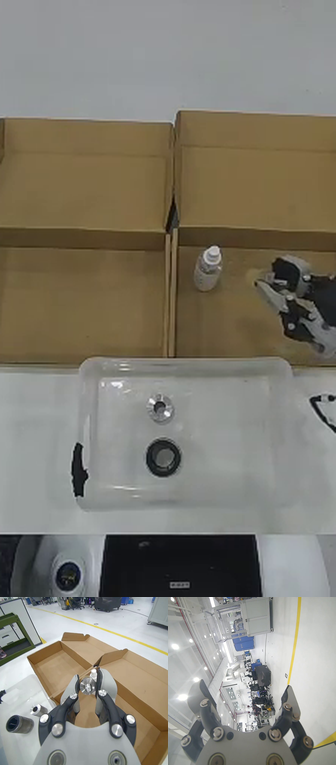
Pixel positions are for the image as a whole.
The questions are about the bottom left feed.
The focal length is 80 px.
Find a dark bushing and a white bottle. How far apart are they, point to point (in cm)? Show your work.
Dark bushing: pixel (20, 725), depth ≈ 23.3 cm
White bottle: pixel (94, 673), depth ≈ 23.5 cm
Offset across the image ≈ 27.7 cm
Depth offset = 23.5 - 23.3 = 0.2 cm
Total distance = √(offset across the image² + depth offset²) = √(27.7² + 0.2²) = 27.7 cm
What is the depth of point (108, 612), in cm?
298.5
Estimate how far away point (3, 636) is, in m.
1.356
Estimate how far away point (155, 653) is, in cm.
137.5
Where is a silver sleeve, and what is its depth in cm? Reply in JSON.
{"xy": [37, 709], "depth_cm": 27.3}
